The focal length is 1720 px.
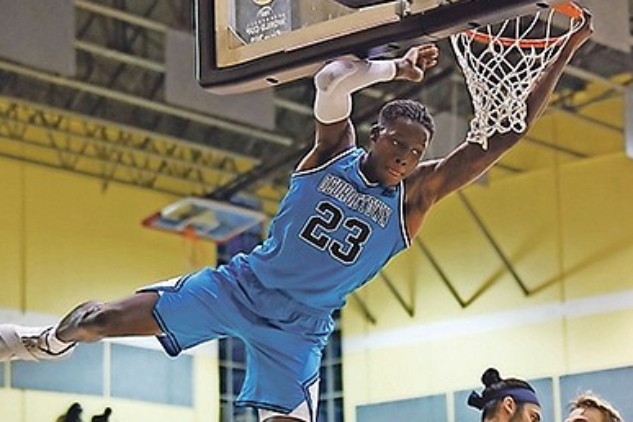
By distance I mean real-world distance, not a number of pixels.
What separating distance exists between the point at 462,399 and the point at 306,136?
524 centimetres

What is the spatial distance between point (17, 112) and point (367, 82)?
70.8ft

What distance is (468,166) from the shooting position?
7.85 meters

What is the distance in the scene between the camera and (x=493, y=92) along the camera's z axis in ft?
26.9

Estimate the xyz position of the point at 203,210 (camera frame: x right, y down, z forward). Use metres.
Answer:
(-1.76, -0.01, 27.04)

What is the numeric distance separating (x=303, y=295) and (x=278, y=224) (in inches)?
13.0

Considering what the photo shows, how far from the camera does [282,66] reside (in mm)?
7671

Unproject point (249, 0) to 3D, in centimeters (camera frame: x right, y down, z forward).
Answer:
(-30, -95, 786)

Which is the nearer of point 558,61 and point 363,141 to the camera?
point 558,61

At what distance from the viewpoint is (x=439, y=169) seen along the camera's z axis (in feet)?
25.7

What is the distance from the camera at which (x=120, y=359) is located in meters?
29.0

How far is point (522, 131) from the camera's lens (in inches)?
312

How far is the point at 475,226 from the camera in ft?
100

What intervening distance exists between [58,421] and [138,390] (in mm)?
1760

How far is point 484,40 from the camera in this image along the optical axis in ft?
27.4

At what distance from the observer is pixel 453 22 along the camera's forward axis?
23.5 feet

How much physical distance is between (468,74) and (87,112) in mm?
20503

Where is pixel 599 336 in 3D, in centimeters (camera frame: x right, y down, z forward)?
(468, 207, 2829)

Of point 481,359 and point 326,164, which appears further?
point 481,359

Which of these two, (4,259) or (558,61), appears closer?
(558,61)

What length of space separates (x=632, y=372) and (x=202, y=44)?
20.7m
